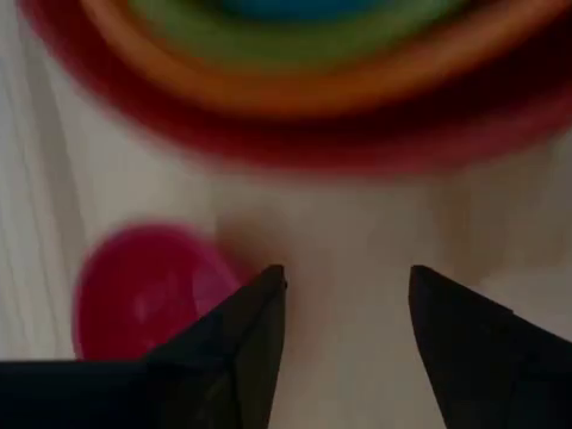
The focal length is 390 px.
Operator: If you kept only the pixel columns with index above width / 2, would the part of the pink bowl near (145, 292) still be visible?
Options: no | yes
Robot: no
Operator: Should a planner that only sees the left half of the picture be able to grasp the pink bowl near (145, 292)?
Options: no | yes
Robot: yes
